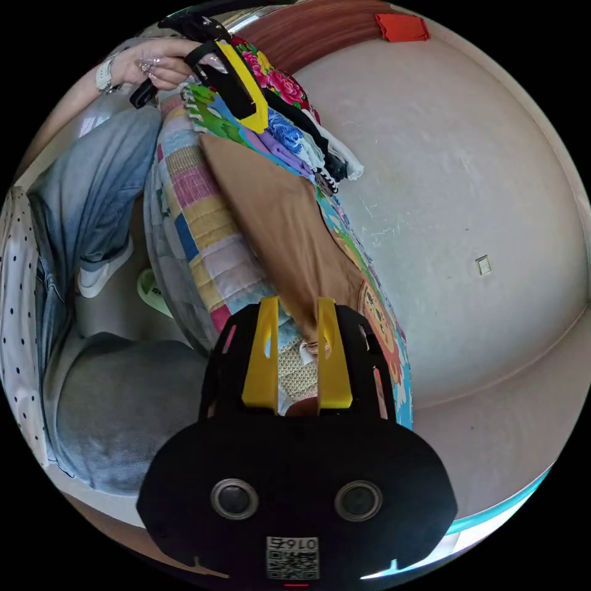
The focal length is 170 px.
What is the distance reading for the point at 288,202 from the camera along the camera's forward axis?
0.36 metres

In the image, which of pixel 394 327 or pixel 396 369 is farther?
pixel 394 327

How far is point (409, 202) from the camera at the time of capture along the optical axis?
1.07 m

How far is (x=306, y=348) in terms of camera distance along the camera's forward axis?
9.79 inches

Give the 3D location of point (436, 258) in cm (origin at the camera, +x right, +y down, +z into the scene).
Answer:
(113.2, -34.4, 110.5)

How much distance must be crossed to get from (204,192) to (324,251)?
283mm

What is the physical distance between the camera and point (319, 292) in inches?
11.32

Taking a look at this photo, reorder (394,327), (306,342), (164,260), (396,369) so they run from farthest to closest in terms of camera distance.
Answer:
(394,327) → (396,369) → (164,260) → (306,342)

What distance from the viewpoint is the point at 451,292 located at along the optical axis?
1.12m

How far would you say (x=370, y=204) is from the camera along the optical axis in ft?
4.01

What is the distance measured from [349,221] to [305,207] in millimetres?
1110

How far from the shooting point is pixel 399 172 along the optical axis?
39.86 inches

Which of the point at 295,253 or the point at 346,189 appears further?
the point at 346,189

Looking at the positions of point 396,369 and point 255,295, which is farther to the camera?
point 396,369

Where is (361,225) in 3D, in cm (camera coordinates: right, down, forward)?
(54.5, -63.8, 131.9)

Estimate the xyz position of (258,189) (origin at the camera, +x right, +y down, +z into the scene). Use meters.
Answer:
(-0.076, -0.218, 0.294)

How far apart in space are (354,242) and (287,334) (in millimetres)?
1076

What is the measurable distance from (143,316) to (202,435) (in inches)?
37.04

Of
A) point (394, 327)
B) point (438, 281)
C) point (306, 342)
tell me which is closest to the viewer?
point (306, 342)

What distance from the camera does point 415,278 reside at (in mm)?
1248

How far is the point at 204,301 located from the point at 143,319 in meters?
0.72

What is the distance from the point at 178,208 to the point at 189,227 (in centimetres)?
6.0

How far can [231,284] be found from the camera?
0.849ft
